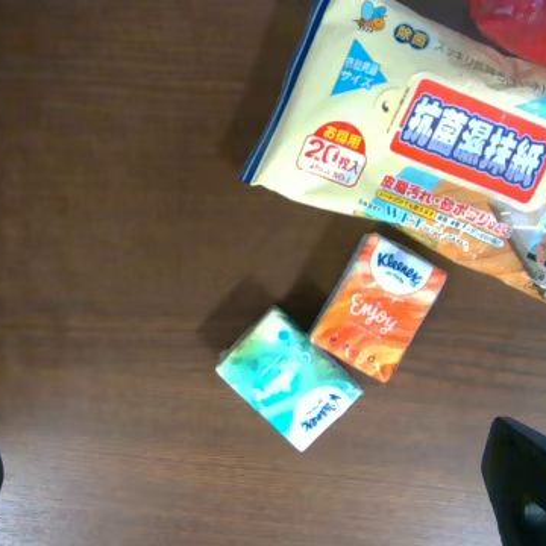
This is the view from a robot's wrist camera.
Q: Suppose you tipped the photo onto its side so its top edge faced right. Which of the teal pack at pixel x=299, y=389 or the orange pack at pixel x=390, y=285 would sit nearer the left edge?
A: the teal pack
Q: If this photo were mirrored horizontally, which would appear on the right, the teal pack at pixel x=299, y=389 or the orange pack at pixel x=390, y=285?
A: the teal pack
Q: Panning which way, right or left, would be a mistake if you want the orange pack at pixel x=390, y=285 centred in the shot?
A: left
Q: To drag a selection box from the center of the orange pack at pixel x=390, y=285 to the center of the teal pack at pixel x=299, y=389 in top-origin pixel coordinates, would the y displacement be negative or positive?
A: positive
